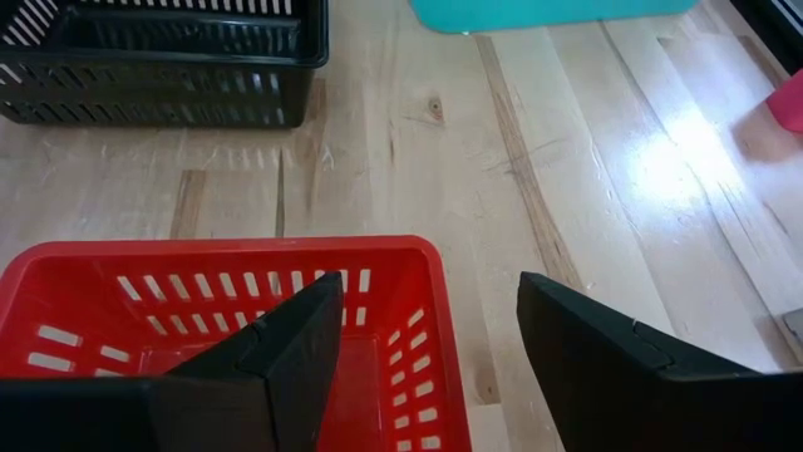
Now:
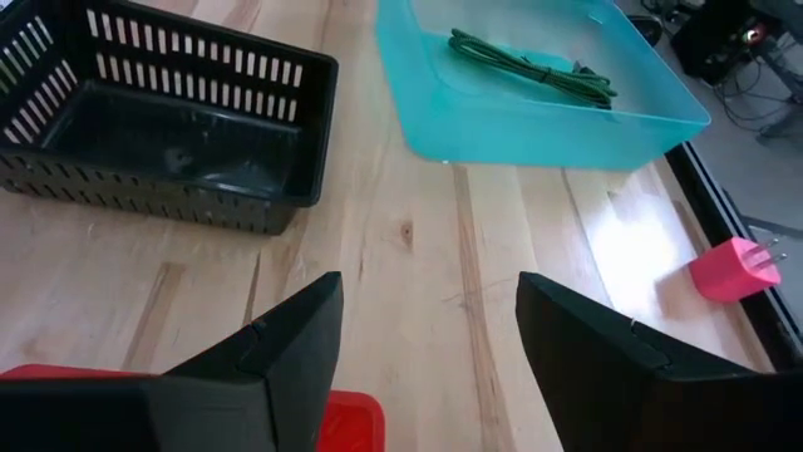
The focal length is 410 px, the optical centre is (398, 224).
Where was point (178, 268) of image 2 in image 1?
[200, 174]
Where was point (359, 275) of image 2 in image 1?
[391, 157]
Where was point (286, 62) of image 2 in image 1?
out of view
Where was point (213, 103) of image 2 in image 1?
[203, 9]
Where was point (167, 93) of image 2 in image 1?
[152, 6]
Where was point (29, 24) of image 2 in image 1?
out of view
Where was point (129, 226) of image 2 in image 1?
[142, 142]
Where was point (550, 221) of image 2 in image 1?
[594, 77]
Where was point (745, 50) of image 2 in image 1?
out of view
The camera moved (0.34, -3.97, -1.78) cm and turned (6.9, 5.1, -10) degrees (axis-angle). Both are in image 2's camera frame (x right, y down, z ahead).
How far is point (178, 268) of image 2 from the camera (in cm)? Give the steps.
Same point in image 1: (200, 174)
Lens distortion: small
With the camera's turn undone = (200, 174) rotated by (-6.9, -5.1, 10) degrees = (164, 184)
Disparity in y = 184 − 268 = -84 px
Pixels from centre = 184 − 224 = -40 px
Depth = (focal length × move down − pixels from centre × move ahead) / disparity = (410 × (-3.97) − (-40) × (-1.78)) / (-84) = (-1627.7 − 71.2) / (-84) = -1698.9 / (-84) = 20.2 cm
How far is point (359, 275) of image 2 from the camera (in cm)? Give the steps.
Same point in image 1: (391, 157)
Lens distortion: small
With the camera's turn undone = (391, 157) rotated by (-6.9, -5.1, 10) degrees = (362, 203)
Disparity in y = 203 − 275 = -72 px
Pixels from centre = 203 − 224 = -21 px
Depth = (focal length × move down − pixels from centre × move ahead) / disparity = (410 × (-3.97) − (-21) × (-1.78)) / (-72) = (-1627.7 − 37.38) / (-72) = -1665.08 / (-72) = 23.1 cm
